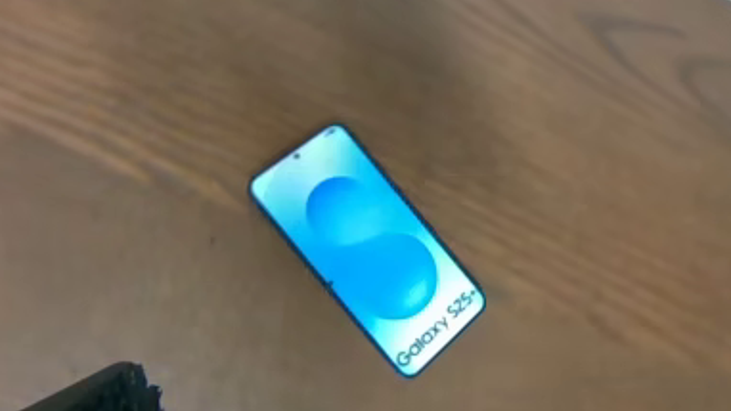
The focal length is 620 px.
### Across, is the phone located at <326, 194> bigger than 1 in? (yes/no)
Yes

